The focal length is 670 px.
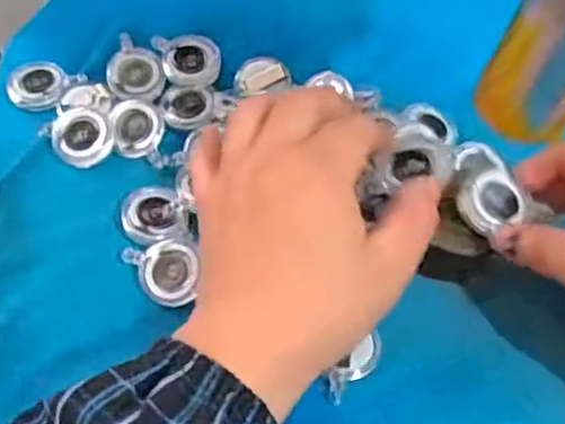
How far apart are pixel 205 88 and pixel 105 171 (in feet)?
0.237

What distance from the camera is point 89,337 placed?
29.1 centimetres

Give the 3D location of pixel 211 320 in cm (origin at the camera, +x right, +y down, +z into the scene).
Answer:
(-2.5, 3.9, 24.0)

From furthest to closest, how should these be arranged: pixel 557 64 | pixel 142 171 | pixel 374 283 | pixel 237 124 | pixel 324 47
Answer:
pixel 324 47 > pixel 142 171 > pixel 237 124 > pixel 374 283 > pixel 557 64

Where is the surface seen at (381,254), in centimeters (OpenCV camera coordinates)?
(3.6, 1.5, 24.7)

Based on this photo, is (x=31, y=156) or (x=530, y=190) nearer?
(x=530, y=190)

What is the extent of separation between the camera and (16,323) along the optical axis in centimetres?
29.2

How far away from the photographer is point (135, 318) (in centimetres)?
29.7

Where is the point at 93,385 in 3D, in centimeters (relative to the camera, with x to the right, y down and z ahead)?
(-6.3, 5.7, 22.0)

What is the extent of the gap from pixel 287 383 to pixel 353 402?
0.059 meters

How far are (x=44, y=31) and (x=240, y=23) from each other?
0.115 meters

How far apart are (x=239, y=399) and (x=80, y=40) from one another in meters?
0.247

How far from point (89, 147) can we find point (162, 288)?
8.8cm

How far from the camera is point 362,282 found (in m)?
0.245

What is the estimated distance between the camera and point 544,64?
0.722 feet

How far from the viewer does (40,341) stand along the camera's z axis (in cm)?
28.7

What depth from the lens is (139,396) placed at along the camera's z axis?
214 millimetres

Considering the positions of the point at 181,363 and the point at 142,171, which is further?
the point at 142,171

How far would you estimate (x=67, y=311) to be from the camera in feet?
0.975

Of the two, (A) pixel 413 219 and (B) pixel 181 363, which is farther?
(A) pixel 413 219

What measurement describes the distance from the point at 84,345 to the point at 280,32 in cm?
20.0

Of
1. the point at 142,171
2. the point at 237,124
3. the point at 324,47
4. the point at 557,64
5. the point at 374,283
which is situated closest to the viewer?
the point at 557,64

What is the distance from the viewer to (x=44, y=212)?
1.073ft
